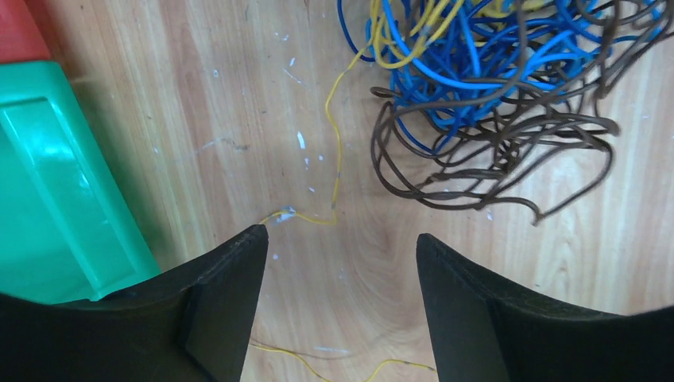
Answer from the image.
Question: Is the red bin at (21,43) positioned less than 11 cm from the arm's fingertips? Yes or no?
Answer: no

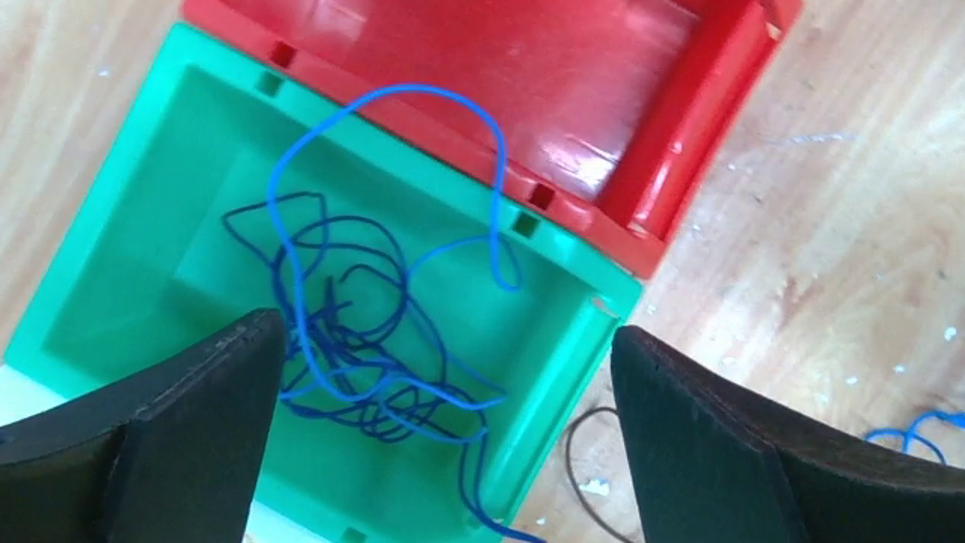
Question: Is the red bin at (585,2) positioned less than 13 cm from the arm's fingertips? Yes or no?
Answer: no

